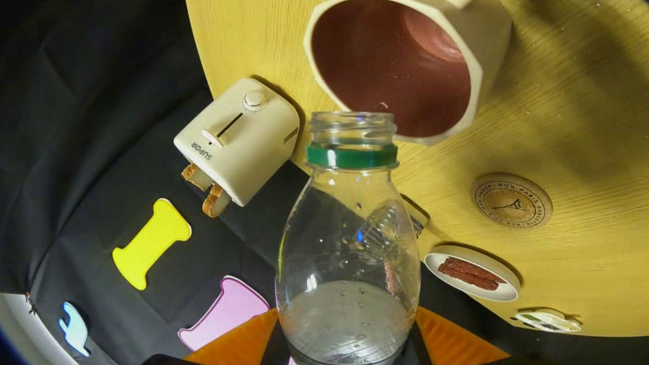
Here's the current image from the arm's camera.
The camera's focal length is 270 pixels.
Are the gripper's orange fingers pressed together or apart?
Apart
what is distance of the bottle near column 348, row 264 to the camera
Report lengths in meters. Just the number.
0.086
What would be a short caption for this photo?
Clear bottle near a mug and toy toaster
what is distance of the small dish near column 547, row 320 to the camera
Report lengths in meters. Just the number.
0.347
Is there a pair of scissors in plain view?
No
